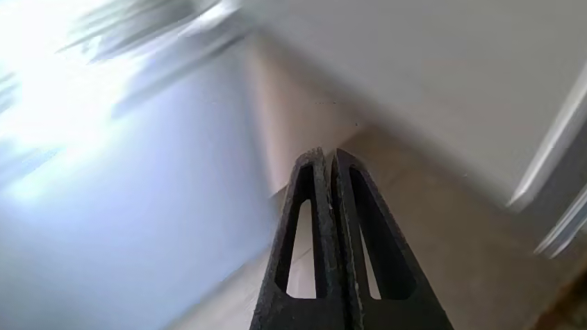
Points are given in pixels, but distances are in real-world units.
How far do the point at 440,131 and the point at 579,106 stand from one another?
12.6 centimetres

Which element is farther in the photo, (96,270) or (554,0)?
(96,270)

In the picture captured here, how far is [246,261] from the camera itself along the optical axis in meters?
1.24

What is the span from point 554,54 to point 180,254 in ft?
2.89

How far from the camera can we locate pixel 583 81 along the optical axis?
0.28 m

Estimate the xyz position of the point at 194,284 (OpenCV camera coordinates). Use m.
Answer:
(-0.248, 0.298, 1.131)

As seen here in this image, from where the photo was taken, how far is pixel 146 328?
1108 millimetres

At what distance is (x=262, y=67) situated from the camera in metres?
0.94

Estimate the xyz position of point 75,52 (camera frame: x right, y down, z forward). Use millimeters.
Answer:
(-286, -148, 596)

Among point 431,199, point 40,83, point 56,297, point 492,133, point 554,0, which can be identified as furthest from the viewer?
point 431,199

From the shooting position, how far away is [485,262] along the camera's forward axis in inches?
48.29

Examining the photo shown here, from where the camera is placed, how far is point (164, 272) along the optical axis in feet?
3.32

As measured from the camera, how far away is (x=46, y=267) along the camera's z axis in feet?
2.53

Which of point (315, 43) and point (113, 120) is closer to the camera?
point (315, 43)

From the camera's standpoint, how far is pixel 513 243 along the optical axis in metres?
1.25

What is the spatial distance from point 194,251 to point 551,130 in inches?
33.89

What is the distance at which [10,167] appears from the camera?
0.62 meters

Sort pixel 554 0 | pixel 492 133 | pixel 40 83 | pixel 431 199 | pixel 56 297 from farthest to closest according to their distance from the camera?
pixel 431 199 > pixel 56 297 > pixel 40 83 > pixel 492 133 > pixel 554 0

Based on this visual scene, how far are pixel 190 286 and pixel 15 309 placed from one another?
416 millimetres

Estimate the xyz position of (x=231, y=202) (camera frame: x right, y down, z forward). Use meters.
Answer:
(-0.139, 0.083, 1.026)

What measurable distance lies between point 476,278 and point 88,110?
103.1 cm

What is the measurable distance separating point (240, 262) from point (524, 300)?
744mm

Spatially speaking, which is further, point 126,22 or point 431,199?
point 431,199
